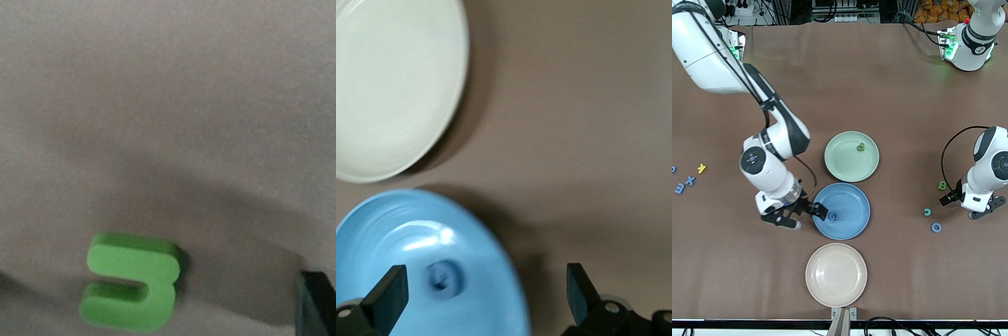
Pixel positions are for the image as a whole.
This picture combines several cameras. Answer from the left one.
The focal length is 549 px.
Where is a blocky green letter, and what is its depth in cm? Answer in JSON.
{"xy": [155, 267], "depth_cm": 14.0}
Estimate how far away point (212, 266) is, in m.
0.148
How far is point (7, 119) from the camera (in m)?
0.141
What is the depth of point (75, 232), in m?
0.147
